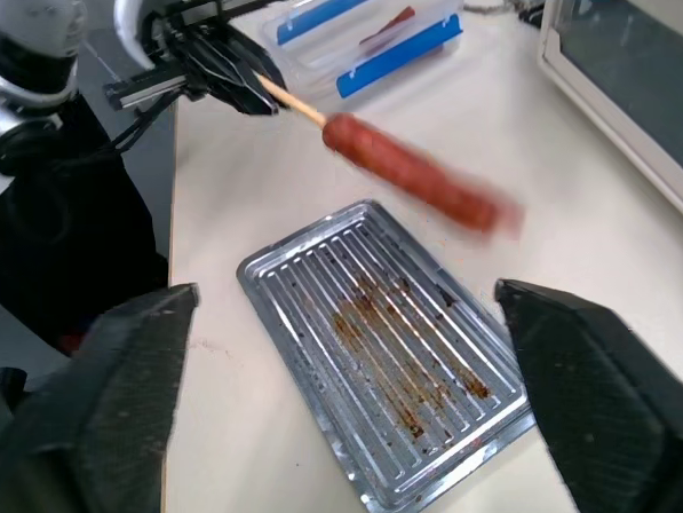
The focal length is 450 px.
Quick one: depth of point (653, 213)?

34.2 cm

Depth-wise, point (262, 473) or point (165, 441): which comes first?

point (165, 441)

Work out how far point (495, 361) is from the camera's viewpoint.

29.4 cm

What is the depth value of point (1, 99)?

32.1 cm

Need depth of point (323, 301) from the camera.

34.4 cm

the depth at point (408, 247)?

35.7 cm

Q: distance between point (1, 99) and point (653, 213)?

48.9 cm

